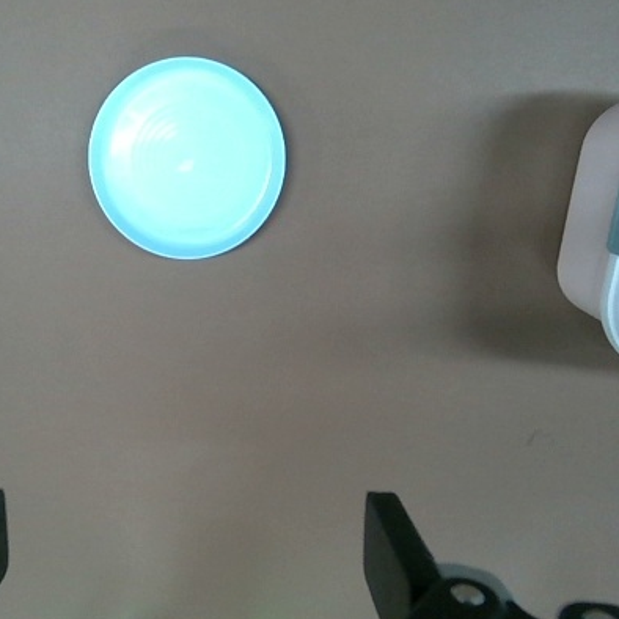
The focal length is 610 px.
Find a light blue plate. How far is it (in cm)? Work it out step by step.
Pixel: (184, 140)
Endpoints: (187, 58), (187, 258)
Span in the image = 258 - 58 = 200 px
Actual span ≈ 18.4 cm
Distance from the camera = focal length × actual span / span in the image = 610 × 18.4 / 200 = 56.1 cm
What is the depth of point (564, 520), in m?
0.639
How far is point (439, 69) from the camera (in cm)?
55.5
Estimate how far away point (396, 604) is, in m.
0.121
